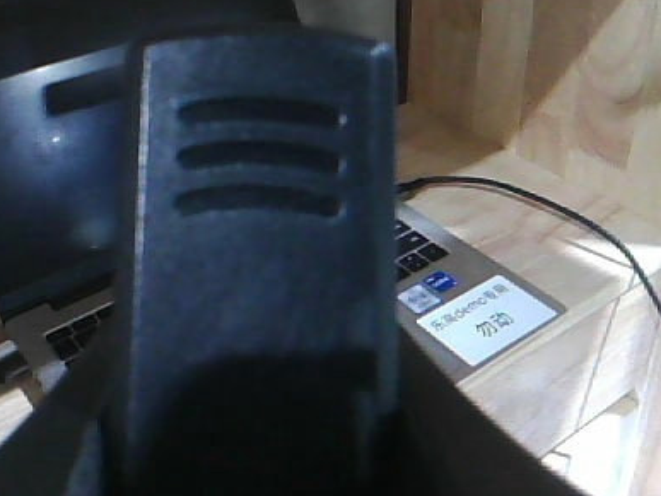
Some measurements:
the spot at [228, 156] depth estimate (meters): 0.088
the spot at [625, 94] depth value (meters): 0.652
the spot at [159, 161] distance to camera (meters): 0.086
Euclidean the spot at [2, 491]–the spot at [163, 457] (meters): 0.015
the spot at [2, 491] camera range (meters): 0.073
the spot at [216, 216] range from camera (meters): 0.088
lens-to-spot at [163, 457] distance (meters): 0.081
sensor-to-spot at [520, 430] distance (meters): 0.634
